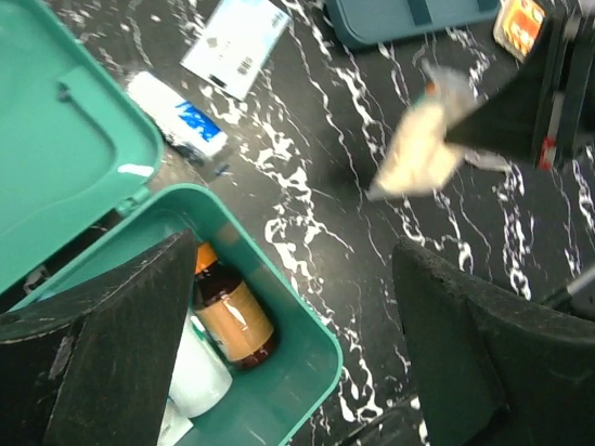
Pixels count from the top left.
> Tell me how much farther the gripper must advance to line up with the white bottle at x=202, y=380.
Still 0.7 centimeters.
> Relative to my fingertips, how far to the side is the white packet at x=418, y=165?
About 9.7 centimeters right.
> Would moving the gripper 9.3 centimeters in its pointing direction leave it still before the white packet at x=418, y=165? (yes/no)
Yes
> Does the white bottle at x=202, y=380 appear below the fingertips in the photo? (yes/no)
Yes.
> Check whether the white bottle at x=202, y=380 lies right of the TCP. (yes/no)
No
